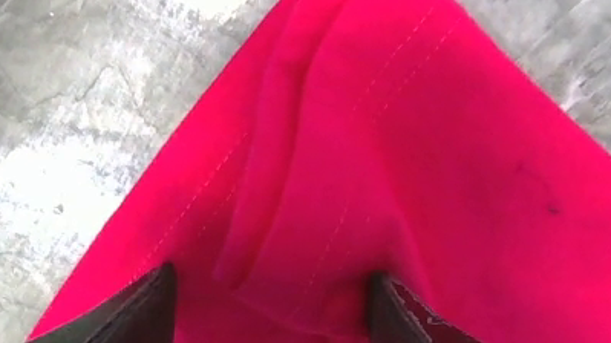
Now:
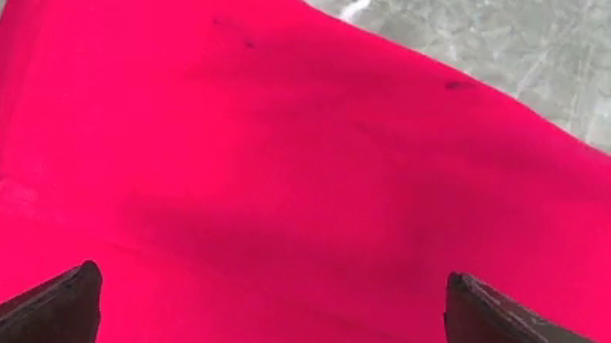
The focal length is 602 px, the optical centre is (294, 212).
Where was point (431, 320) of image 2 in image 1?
out of view
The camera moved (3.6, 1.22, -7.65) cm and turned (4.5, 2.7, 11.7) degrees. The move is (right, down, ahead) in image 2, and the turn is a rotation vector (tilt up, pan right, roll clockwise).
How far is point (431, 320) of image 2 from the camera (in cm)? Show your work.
Match in image 1: out of view, so can't triangulate
Depth by eye: about 24.1 cm
